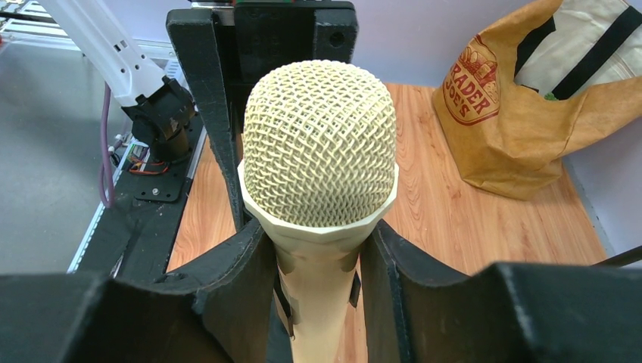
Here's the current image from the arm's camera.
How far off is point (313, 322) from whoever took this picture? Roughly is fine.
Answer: Point (313, 322) sits about 0.15 m away.
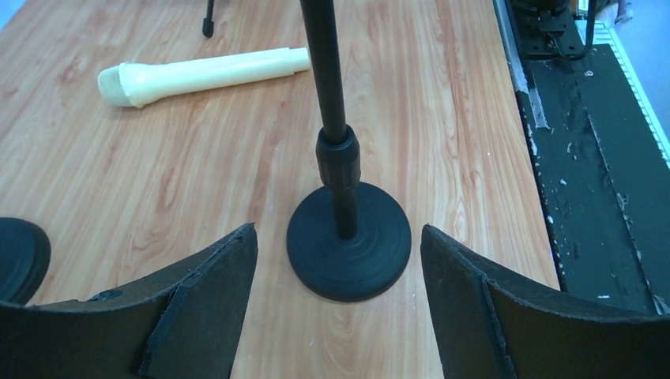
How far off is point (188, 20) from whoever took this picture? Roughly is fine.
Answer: Point (188, 20) sits about 0.48 m away.
